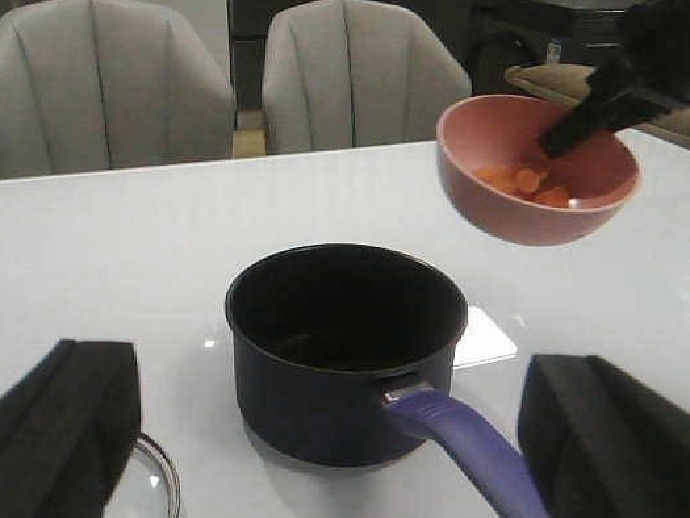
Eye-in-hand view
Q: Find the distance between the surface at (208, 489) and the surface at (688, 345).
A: 421 mm
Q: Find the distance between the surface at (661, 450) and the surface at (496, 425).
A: 403 mm
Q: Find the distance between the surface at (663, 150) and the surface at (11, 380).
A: 979 mm
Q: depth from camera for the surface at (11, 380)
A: 498 mm
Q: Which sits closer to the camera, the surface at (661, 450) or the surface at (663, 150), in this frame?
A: the surface at (661, 450)
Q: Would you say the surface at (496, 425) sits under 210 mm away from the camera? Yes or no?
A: no
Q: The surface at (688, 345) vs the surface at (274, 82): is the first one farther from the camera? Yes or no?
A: no
